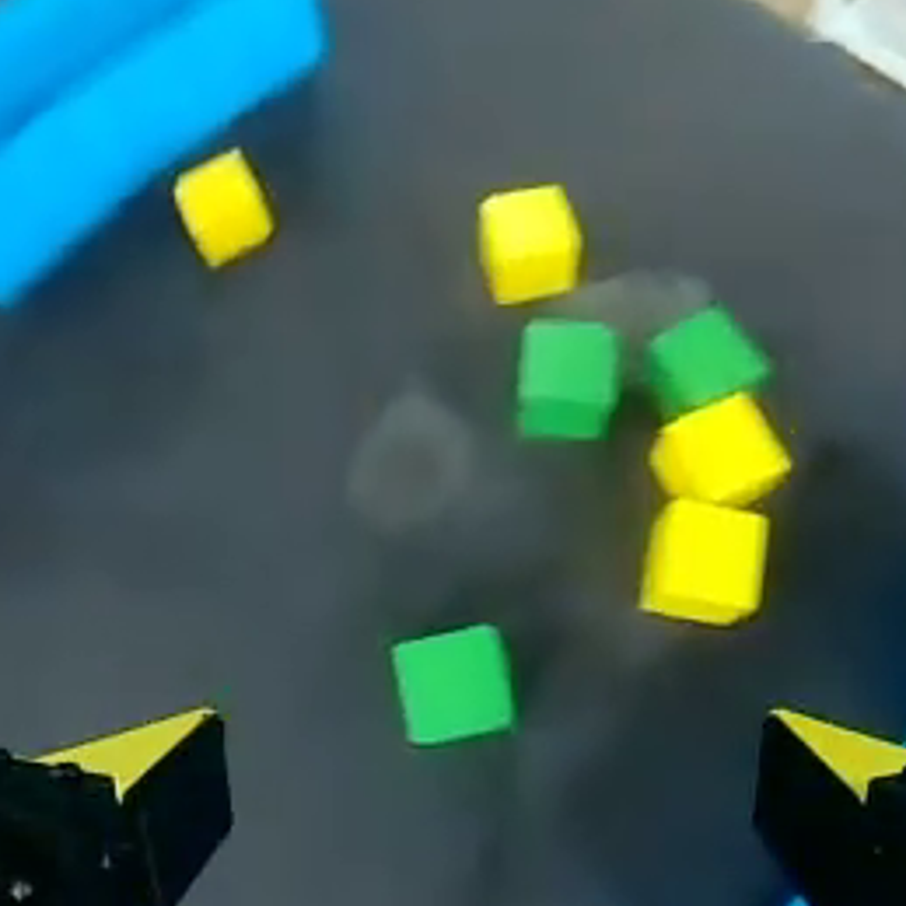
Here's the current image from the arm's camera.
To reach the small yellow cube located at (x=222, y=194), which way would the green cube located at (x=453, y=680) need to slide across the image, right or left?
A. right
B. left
B.
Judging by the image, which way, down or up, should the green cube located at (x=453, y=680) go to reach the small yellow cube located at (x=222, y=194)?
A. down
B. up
B.
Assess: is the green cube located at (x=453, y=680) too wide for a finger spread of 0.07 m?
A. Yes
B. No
B.
